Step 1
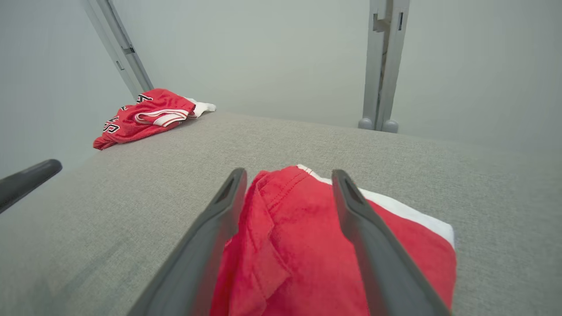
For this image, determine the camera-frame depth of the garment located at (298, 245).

~5.5 inches.

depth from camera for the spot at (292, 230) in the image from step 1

~5.9 inches.

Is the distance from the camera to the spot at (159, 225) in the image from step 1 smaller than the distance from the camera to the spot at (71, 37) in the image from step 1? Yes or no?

Yes.

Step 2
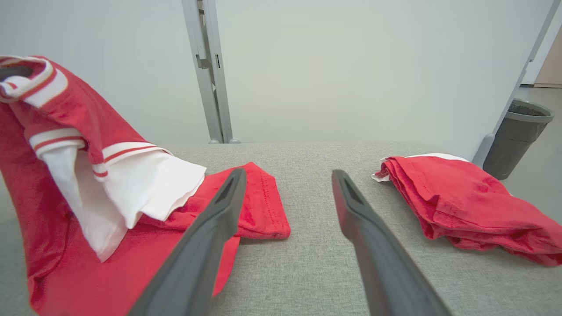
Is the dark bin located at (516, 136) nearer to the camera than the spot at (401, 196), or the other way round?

The spot at (401, 196).

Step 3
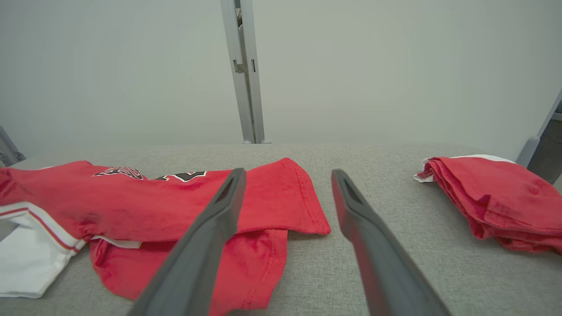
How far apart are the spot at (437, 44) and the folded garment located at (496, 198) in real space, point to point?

~22.8 inches.

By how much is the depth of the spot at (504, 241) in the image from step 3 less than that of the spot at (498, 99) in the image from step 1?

10.2 inches.

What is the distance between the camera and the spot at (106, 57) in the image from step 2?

~23.5 inches.

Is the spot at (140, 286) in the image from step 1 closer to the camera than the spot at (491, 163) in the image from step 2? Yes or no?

Yes.

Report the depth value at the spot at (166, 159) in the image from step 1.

~14.7 inches.

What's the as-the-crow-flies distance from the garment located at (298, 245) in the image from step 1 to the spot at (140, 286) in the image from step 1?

~6.9 inches.

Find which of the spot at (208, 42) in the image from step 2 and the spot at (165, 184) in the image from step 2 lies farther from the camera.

The spot at (208, 42) in the image from step 2.

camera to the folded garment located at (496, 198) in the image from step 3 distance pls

~7.9 inches.

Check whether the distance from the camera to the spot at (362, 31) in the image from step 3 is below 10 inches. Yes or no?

No.

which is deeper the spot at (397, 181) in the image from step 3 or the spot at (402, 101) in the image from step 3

The spot at (402, 101) in the image from step 3.

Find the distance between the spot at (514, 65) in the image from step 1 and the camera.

~16.4 inches.

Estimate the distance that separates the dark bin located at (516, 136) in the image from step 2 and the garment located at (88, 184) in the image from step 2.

~49.8 inches.

